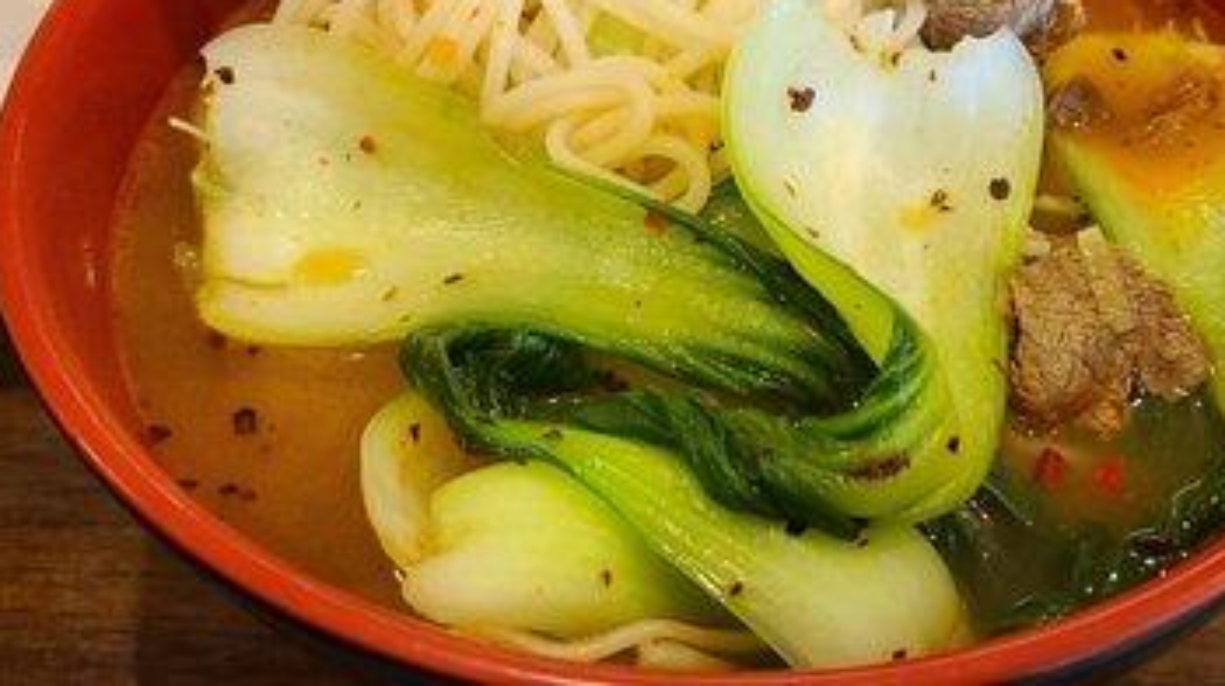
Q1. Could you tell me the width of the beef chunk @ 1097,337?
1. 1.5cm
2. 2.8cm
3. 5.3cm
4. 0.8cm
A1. 2

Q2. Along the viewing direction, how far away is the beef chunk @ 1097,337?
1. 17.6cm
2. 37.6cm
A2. 2

